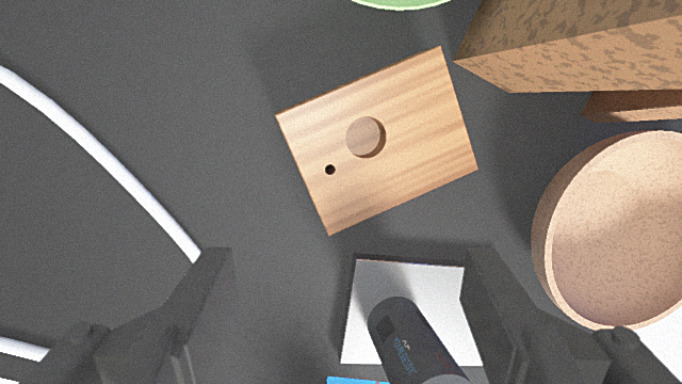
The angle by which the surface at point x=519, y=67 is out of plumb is 0 degrees.
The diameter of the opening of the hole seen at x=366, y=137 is 0.02 meters.
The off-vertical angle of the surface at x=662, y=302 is 5 degrees.
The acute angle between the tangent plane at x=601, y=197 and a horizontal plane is 0 degrees.
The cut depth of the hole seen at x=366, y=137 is 0.01 meters.
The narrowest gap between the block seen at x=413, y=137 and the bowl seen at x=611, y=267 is 0.04 meters.
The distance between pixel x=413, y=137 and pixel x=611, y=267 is 0.16 meters.
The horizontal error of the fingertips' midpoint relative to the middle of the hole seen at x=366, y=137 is 0.04 meters.
